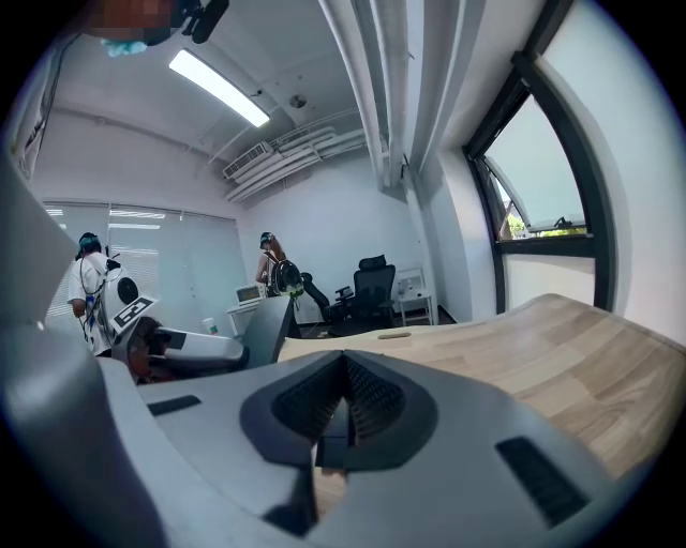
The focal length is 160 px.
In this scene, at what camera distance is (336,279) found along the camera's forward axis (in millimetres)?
2531

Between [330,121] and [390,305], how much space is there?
2666 millimetres

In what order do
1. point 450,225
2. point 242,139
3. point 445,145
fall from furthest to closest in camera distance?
point 242,139
point 450,225
point 445,145

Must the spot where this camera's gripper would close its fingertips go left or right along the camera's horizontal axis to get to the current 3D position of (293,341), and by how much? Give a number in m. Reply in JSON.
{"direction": "left", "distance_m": 0.204}

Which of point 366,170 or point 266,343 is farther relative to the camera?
point 366,170

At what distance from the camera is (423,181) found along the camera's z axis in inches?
64.89

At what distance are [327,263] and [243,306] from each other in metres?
1.380

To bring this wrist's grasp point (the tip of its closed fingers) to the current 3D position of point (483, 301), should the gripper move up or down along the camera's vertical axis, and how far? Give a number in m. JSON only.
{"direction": "down", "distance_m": 0.189}

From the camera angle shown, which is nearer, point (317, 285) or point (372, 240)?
point (372, 240)

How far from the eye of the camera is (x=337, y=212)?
2.419 m

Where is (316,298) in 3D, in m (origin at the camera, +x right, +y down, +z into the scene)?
(-0.315, 0.344, 2.071)

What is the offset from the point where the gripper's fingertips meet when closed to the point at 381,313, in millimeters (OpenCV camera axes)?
(433, 387, 1552)

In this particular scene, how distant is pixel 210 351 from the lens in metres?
0.110

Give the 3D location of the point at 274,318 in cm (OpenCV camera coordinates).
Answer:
(-7.3, 5.2, 16.8)

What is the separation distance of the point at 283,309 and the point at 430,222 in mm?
2177

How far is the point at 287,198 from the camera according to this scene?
2.640 m

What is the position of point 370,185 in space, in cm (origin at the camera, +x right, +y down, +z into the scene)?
(44.1, -129.3, 223.7)

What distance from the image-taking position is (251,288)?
2.140 m

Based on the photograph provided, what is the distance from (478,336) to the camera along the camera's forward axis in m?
0.360

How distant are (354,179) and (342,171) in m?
0.245

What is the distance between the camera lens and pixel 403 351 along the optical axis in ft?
1.379

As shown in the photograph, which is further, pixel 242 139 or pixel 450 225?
pixel 242 139

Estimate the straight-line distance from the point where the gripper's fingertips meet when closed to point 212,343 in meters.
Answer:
0.111

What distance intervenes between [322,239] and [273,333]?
2455 mm

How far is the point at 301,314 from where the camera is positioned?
277.6cm

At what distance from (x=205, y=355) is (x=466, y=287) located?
1585 mm

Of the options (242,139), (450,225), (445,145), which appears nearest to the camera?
(445,145)
